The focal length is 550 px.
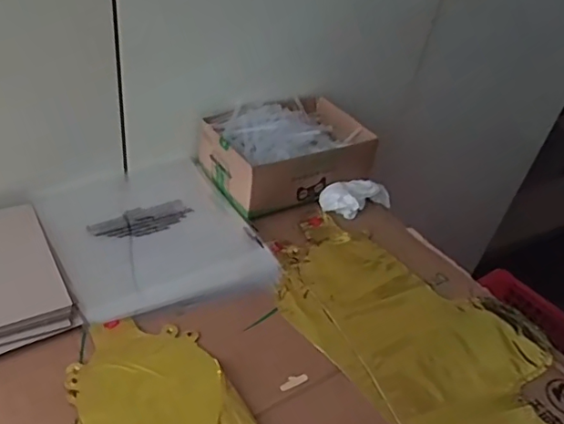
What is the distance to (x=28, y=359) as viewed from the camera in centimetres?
44.9

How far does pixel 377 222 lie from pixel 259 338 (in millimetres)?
232

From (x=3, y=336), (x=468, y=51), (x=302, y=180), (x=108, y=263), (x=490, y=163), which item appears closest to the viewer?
(x=3, y=336)

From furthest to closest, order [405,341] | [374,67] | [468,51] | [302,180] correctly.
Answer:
[468,51], [374,67], [302,180], [405,341]

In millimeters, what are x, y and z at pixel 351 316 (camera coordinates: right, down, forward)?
(66, 103, 540)

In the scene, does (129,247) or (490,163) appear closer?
(129,247)

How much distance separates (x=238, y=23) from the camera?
0.97 m

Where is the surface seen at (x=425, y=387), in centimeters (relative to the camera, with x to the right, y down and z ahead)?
(12.7, 15.6, 49.4)

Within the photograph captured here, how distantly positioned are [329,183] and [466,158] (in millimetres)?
561

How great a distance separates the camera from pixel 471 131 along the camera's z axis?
43.46 inches

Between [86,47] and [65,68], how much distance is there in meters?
0.04

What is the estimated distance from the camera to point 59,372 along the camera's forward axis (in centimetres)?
44.4

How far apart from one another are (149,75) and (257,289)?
30.8 cm

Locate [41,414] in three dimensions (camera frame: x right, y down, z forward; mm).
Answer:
(-193, 162, 413)

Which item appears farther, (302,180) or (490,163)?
(490,163)

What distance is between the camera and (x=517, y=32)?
990mm

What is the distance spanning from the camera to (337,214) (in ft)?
2.20

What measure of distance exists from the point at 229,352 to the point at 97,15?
1.468ft

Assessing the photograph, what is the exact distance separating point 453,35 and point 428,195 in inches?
12.36

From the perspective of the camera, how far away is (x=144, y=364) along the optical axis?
0.46m

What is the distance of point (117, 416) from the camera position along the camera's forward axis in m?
0.42

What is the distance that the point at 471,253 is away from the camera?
1.30m

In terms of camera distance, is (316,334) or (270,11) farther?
(270,11)
